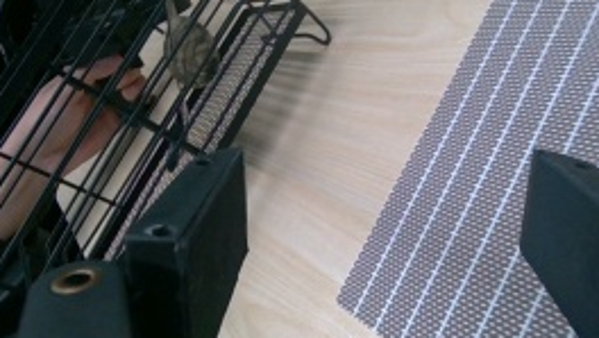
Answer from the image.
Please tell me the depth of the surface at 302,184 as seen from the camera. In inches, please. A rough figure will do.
10 inches from the camera.

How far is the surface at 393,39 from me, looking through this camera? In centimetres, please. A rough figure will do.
It's about 26 centimetres away.

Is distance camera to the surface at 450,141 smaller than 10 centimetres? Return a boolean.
false

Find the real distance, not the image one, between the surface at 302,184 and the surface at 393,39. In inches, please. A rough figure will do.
I'd say 4 inches.

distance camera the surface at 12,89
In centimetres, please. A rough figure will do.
Estimated at 21 centimetres.

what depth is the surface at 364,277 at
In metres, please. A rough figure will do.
Roughly 0.20 metres.

